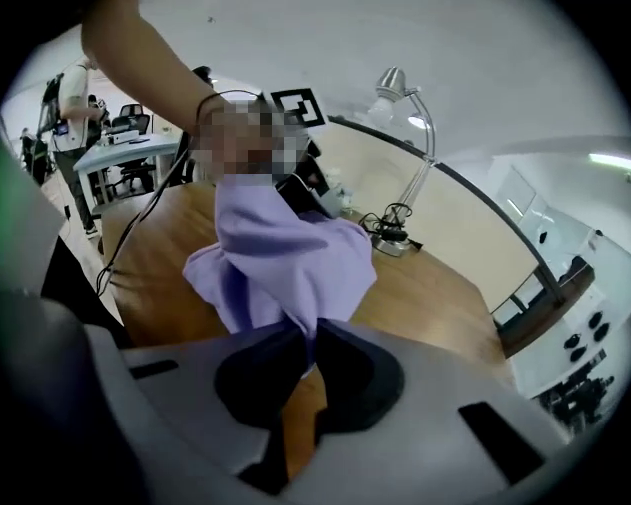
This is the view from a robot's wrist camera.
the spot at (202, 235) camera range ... 22 centimeters
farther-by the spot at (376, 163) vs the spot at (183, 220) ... 20 centimeters
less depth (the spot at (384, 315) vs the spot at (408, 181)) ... the spot at (384, 315)
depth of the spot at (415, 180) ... 30 centimeters
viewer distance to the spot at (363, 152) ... 42 centimeters
